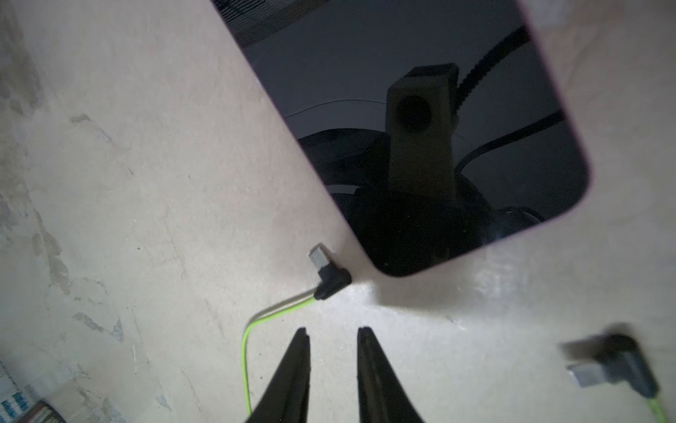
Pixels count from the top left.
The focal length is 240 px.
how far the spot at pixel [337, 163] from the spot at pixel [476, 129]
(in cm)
4.6 cm.
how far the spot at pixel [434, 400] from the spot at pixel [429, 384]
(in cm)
1.0 cm.
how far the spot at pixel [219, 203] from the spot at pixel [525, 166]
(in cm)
12.9 cm.
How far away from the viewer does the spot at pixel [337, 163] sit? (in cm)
8.9 cm.
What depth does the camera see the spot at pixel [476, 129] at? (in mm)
73 mm.
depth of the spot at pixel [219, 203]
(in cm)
12.3 cm.
